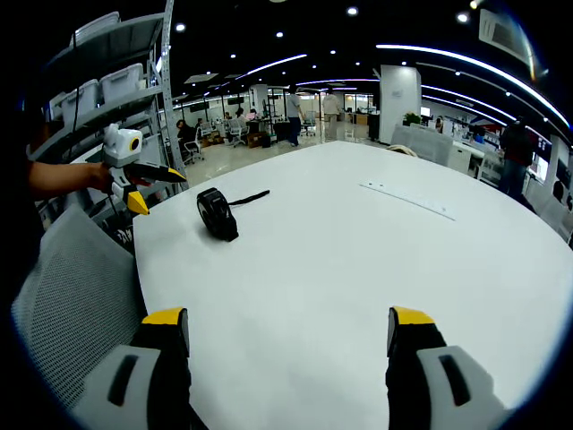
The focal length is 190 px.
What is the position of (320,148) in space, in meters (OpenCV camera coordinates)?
(0.163, -0.383, 0.934)

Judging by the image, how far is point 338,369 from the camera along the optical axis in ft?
0.482

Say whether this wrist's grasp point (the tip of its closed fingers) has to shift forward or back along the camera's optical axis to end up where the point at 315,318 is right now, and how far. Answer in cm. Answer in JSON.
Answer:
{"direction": "forward", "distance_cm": 7.9}

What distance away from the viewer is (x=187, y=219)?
0.417 m

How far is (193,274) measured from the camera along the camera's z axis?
272mm

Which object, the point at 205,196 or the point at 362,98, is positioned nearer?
the point at 205,196

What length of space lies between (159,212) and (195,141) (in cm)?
428.5

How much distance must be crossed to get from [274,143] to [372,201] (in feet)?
16.754

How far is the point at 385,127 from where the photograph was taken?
4205mm

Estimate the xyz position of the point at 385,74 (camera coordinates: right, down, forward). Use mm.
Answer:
(2592, -3977, 3490)

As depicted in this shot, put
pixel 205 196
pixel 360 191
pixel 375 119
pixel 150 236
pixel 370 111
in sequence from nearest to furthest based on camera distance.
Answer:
pixel 205 196
pixel 150 236
pixel 360 191
pixel 375 119
pixel 370 111

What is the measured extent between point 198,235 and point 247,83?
23.424 feet

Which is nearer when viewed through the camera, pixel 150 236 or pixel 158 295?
pixel 158 295

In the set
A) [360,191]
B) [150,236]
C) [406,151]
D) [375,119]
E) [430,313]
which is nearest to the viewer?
[430,313]

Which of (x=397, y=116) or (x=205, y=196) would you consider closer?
(x=205, y=196)

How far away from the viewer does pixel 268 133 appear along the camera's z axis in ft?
15.637

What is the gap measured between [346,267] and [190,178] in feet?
12.051

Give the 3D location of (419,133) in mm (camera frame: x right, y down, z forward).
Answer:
(832, -561, 911)

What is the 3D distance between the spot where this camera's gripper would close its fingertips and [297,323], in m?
0.095

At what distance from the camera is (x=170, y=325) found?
77 millimetres

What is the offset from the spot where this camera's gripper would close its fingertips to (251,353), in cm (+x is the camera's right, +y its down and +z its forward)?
(-4.7, 8.5, 4.4)

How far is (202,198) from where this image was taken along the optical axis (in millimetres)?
321

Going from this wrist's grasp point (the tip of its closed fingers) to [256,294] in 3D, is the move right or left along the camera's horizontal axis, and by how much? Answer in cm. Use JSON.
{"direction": "left", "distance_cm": 4.9}

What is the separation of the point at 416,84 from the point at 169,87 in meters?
5.269

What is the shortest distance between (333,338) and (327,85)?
7.196m

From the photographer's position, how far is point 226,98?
5403 mm

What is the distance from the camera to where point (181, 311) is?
0.095m
